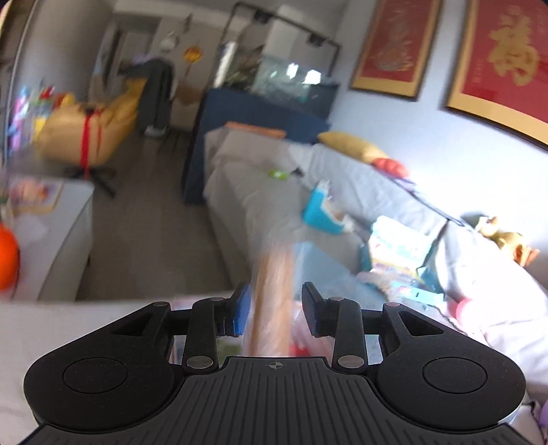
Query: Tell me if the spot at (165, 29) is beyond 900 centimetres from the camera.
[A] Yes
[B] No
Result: [B] No
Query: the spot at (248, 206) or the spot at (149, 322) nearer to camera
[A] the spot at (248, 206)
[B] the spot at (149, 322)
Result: [B] the spot at (149, 322)
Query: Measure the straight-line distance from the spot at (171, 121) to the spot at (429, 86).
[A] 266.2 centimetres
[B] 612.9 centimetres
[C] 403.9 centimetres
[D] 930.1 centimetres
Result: [A] 266.2 centimetres
